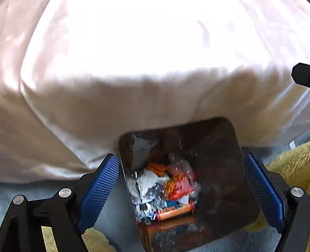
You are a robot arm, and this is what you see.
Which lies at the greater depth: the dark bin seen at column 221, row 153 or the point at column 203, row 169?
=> the point at column 203, row 169
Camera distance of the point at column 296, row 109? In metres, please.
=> 0.254 metres
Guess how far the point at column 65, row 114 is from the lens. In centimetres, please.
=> 15.5 centimetres
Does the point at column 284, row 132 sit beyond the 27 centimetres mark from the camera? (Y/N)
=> Y
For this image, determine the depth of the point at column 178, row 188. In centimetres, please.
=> 43.4 centimetres
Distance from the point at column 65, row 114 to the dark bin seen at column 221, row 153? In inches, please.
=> 11.1 inches
